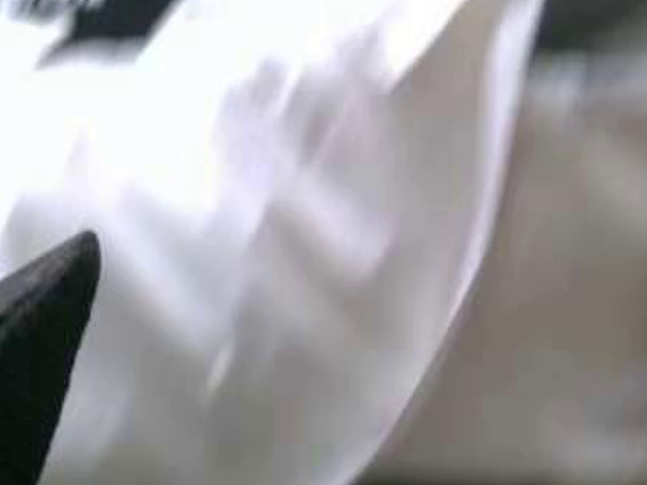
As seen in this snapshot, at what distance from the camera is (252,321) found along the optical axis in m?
0.362

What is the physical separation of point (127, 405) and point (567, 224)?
280mm

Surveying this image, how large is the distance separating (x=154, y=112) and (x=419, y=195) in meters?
0.142

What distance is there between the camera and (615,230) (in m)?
0.455

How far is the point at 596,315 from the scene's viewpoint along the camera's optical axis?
46.5 centimetres

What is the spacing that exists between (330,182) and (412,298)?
6.0 centimetres

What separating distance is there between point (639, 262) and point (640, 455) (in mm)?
105

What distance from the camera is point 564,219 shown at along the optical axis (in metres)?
0.449

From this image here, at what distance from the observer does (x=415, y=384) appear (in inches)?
13.94

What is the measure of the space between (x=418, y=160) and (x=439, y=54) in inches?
1.58

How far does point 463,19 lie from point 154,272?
0.588 feet

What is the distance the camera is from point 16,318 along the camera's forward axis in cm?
9.6

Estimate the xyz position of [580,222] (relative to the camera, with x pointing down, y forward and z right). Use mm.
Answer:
(-10, 451, 166)

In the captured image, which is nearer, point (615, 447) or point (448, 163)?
point (448, 163)

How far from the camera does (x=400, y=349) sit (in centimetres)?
35.9

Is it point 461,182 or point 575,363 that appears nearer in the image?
point 461,182

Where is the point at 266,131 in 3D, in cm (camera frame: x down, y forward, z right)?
(-4.3, 36.4, -2.9)

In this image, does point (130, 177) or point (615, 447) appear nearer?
point (130, 177)

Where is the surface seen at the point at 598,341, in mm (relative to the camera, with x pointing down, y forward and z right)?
(50, 469, 184)

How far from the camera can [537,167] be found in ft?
1.455

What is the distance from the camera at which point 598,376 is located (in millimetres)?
474
